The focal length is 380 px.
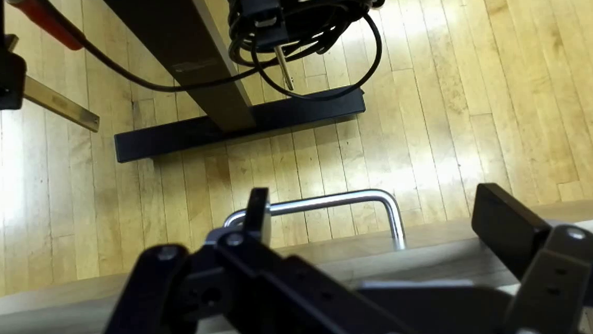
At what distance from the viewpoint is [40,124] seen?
101.6 cm

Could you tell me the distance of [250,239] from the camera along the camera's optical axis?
0.111m

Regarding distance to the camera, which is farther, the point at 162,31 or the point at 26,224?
the point at 26,224

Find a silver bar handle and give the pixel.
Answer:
(328,202)

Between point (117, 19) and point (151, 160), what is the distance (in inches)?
16.42

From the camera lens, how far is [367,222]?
0.950 m

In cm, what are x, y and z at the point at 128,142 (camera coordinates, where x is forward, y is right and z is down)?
(92.0, -40.5, -6.0)

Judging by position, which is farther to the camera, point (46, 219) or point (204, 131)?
point (46, 219)

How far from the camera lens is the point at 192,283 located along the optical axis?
0.105 meters

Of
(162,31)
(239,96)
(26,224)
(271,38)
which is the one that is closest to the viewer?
(271,38)

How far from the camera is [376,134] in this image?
986mm

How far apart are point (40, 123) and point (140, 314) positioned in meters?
1.143

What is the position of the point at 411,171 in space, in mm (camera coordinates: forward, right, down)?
(968, 294, 12)

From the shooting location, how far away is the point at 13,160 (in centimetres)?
100.2

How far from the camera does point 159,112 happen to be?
101.2cm

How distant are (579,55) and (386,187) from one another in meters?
0.638

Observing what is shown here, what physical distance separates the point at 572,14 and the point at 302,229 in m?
0.942

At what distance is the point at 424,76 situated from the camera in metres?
1.007
